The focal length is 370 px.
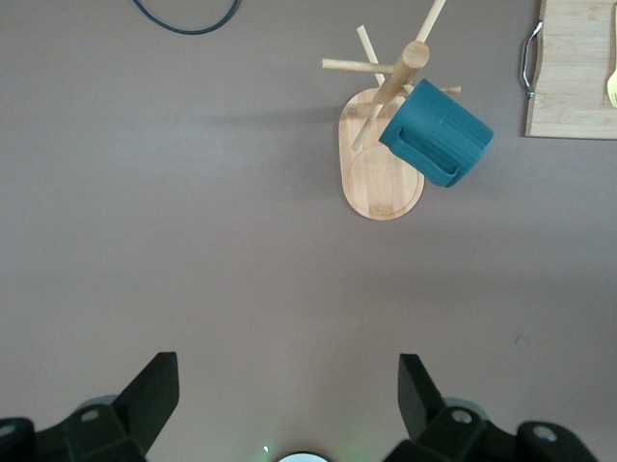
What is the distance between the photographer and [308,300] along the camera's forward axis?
0.680 meters

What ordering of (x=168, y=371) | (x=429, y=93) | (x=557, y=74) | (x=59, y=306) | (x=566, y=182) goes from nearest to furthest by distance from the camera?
(x=168, y=371) < (x=429, y=93) < (x=557, y=74) < (x=566, y=182) < (x=59, y=306)

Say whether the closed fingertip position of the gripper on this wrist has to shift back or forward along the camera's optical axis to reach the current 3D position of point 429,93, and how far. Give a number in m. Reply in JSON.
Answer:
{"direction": "forward", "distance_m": 0.213}

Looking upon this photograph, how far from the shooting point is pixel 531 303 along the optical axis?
668mm

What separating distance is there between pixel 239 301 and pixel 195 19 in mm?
489

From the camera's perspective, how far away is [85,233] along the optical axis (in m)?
0.674

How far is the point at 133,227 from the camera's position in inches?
26.37

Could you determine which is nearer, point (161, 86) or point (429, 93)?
point (429, 93)

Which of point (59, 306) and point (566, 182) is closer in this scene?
point (566, 182)

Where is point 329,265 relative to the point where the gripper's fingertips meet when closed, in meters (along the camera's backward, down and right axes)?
(-0.505, -0.009, 0.042)

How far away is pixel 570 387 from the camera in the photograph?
68.9 cm

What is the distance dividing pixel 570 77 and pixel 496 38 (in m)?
0.133

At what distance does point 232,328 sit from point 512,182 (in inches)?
22.07

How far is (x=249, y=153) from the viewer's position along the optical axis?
64.5cm

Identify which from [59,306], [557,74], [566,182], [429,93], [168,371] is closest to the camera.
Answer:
[168,371]

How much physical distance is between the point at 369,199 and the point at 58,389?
27.52 inches

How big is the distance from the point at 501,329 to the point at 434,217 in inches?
9.64

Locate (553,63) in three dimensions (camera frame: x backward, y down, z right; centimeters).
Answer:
(-59.4, -27.7, 38.9)

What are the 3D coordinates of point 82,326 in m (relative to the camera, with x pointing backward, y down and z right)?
(-0.701, 0.173, -0.433)

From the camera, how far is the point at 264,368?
0.702m

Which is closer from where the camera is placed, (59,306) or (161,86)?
(161,86)

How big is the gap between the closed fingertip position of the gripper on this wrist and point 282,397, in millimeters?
600

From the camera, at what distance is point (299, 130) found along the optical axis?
0.637 m

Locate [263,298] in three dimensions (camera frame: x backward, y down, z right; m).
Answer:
(-0.682, 0.116, -0.087)

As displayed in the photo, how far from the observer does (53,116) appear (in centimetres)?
64.5

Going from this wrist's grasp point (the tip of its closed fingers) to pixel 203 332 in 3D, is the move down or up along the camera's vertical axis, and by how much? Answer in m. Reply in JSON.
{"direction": "down", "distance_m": 0.120}

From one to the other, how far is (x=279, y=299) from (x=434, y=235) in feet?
0.984
